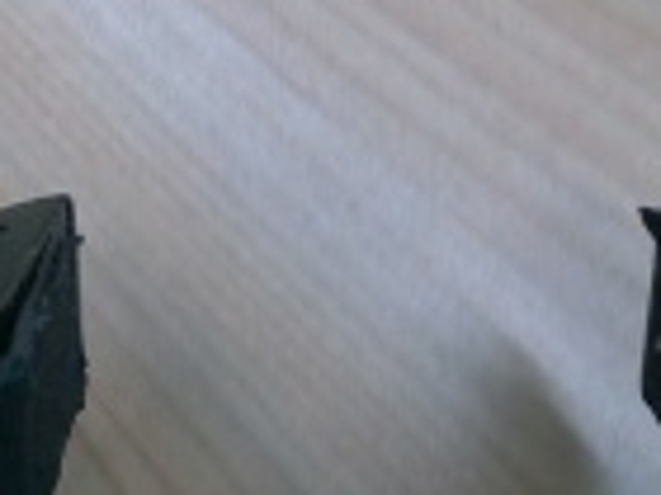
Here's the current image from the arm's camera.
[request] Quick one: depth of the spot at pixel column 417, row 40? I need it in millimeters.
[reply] Approximately 136 mm.
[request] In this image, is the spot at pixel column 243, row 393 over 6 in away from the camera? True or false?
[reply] False.
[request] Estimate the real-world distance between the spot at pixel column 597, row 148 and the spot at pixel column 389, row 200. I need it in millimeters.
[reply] Approximately 29 mm.
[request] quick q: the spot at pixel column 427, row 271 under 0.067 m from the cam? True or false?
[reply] False.
